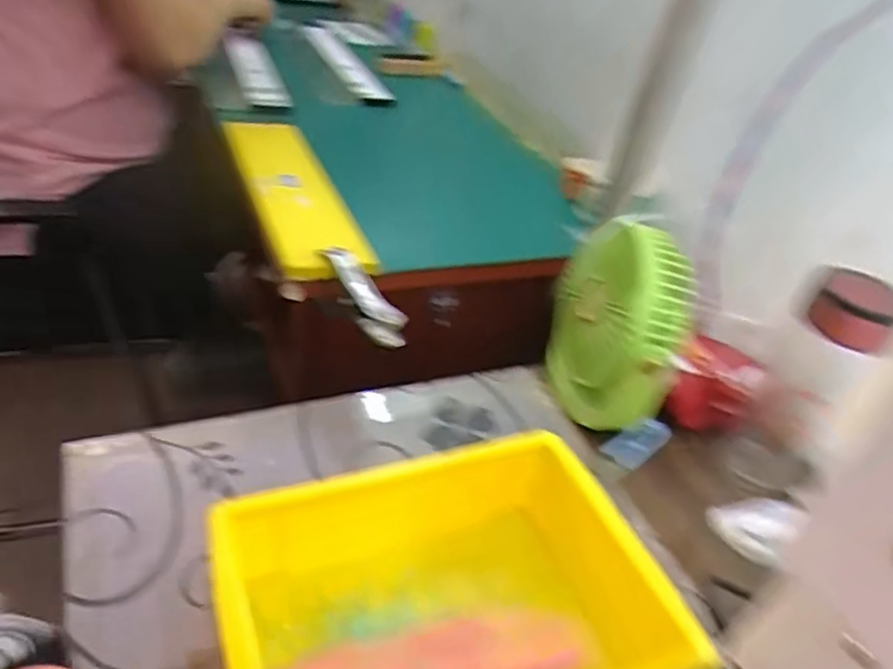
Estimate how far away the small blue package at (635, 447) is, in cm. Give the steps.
Edges: (612, 460), (666, 425)
Real span ≈ 6.0 cm
Span in the image = sqrt((666 - 612)^2 + (460 - 425)^2) = 64 px
Focal length ≈ 650 px
Distance = focal length * real span / span in the image = 650 * 6.0 / 64 = 60.9 cm
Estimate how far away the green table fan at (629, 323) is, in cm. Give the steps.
Edges: (632, 216), (597, 431)
Real span ≈ 19.6 cm
Span in the image = sqrt((632 - 597)^2 + (431 - 216)^2) = 218 px
Distance = focal length * real span / span in the image = 650 * 19.6 / 218 = 58.4 cm
